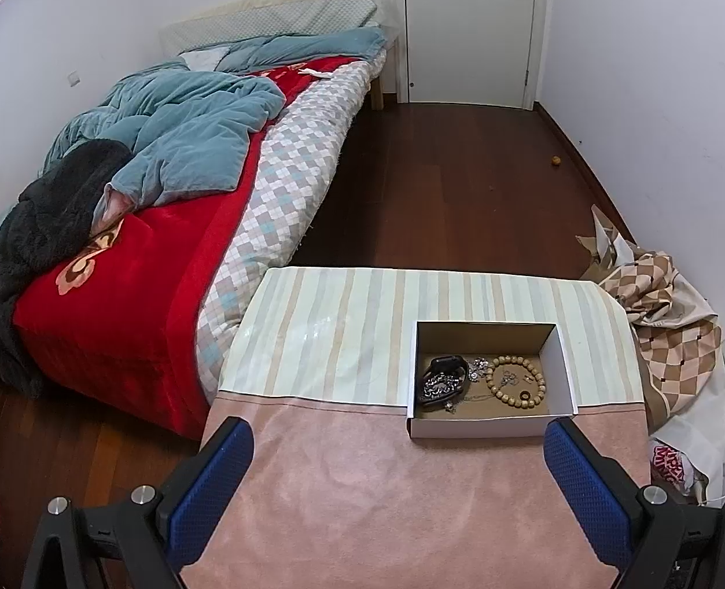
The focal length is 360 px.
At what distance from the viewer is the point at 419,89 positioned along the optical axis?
2.040 m

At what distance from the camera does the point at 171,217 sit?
634mm

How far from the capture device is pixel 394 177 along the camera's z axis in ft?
4.947

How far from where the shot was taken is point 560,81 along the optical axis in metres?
1.500

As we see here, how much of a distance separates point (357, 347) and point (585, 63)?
1745mm

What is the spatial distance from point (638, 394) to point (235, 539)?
21.36 inches

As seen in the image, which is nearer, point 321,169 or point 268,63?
point 321,169

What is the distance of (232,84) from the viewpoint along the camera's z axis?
88.8 cm

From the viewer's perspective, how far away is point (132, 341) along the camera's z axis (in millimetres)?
478

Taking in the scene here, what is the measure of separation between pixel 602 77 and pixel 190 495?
1780 mm

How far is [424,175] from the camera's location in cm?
150.3

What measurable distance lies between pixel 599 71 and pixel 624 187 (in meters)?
0.571

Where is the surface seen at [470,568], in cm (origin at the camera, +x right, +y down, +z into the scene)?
(10.5, 28.1, 27.1)

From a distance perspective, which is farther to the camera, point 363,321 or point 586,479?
point 363,321

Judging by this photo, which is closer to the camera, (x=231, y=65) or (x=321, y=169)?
(x=321, y=169)

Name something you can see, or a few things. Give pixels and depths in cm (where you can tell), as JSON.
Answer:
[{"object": "table", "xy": [394, 531], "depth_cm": 31.1}, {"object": "shallow white cardboard box", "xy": [487, 428], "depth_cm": 33.4}, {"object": "wooden bead bracelet", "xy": [516, 379]}]

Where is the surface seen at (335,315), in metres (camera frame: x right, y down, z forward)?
(-0.038, 0.030, 0.499)

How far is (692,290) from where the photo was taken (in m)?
0.631
